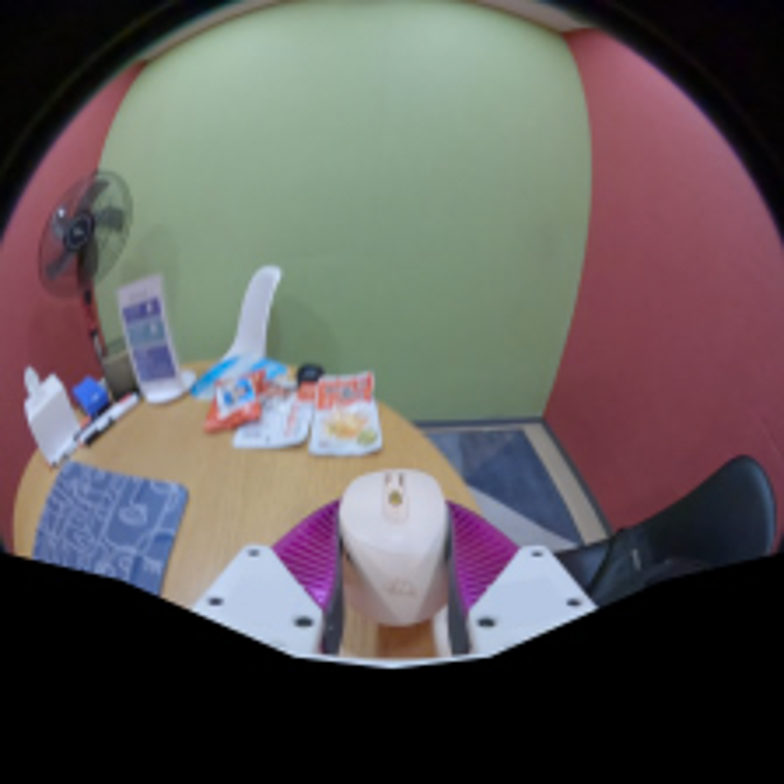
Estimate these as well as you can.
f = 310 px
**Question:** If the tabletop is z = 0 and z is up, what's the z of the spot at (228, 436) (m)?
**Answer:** 0.000

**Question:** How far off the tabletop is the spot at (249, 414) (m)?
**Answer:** 0.023

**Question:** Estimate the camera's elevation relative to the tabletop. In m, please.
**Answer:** 0.246

